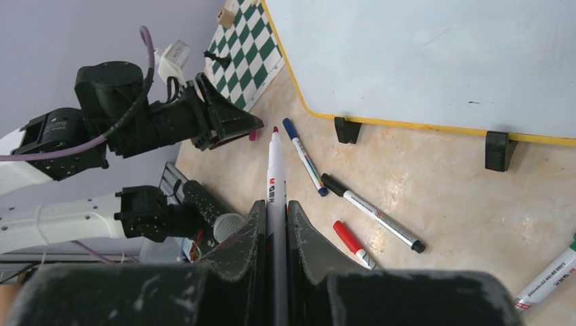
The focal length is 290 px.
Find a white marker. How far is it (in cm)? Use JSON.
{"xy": [555, 275], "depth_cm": 18.7}
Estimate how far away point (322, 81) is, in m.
0.324
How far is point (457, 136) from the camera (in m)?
0.258
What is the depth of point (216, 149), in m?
0.614
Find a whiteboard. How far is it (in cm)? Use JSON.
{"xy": [462, 64], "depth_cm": 20.5}
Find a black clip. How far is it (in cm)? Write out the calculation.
Position in the image: (500, 146)
Opposite edges: (485, 150), (512, 153)
Apparent size = sqrt((512 - 485)^2 + (153 - 150)^2) = 27 px
True size ≈ 2.1 cm
Depth = focal length * true size / apparent size = 290 * 2.1 / 27 = 22.6 cm
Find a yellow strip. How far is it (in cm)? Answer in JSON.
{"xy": [522, 137], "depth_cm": 20.4}
